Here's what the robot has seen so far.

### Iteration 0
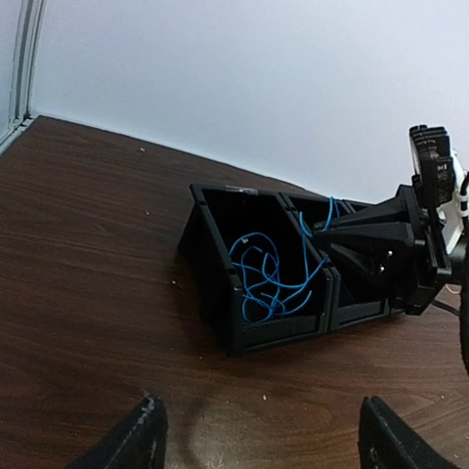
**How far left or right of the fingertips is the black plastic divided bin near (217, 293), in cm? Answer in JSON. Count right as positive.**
{"right_cm": -4.2}


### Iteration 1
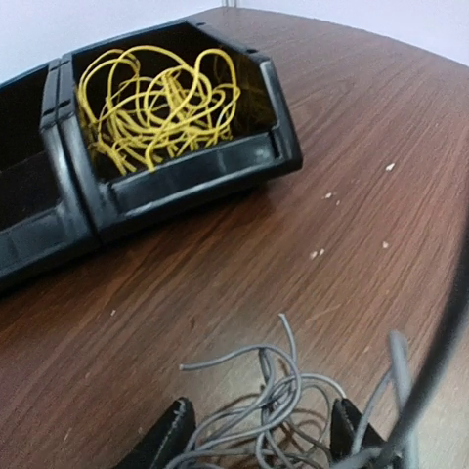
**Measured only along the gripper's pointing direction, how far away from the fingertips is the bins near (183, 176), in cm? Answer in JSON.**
{"answer_cm": 9.9}

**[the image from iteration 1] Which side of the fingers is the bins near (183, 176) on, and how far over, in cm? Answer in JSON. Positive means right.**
{"right_cm": -4.0}

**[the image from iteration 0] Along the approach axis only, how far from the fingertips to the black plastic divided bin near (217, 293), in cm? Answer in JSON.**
{"answer_cm": 18.7}

